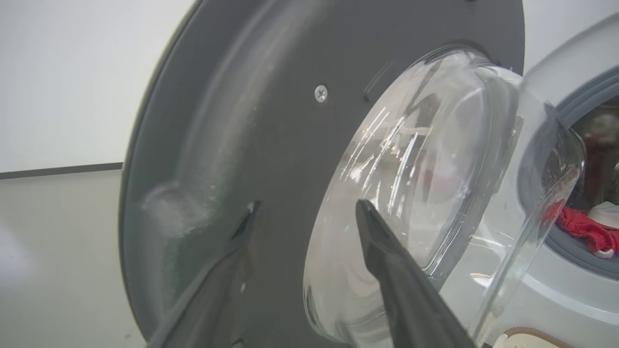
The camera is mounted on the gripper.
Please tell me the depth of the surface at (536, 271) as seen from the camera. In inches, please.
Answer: 15.5 in.
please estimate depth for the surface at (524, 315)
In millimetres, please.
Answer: 418 mm.
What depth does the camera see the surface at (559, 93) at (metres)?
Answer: 0.299 m.
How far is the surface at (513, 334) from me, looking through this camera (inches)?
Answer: 17.0 in.
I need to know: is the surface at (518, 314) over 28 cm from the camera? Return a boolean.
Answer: True
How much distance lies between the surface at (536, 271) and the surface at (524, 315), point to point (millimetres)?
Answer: 99 mm.
